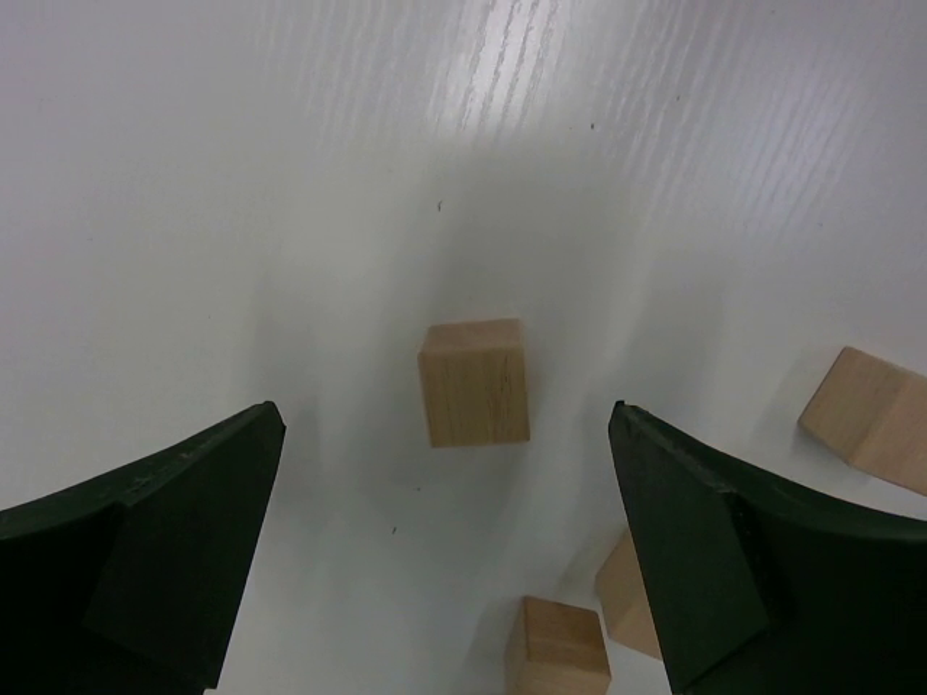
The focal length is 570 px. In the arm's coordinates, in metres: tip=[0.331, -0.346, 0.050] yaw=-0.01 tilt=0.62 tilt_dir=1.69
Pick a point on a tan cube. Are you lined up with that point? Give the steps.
Tan cube: pixel (474, 381)
Where the gripper would land if lowered vertically: (448, 403)
Gap right in the picture ≈ 0.007 m
Gap up in the picture ≈ 0.007 m
Picture right, in the arm's axes = (cos(yaw), sin(yaw)) = (cos(-0.01), sin(-0.01)) = (1.000, -0.010)
Picture up, in the arm's axes = (-sin(yaw), cos(yaw)) = (0.010, 1.000)
Move = gap right · picture right + gap up · picture up = 0.007 · (1.000, -0.010) + 0.007 · (0.010, 1.000) = (0.007, 0.007) m
New position = tip + move = (0.331, -0.346) + (0.007, 0.007) = (0.338, -0.339) m
Distance to move = √(0.007² + 0.007²) = 0.010 m
Lined up (within 0.02 m)? 0.010 < 0.02, so yes
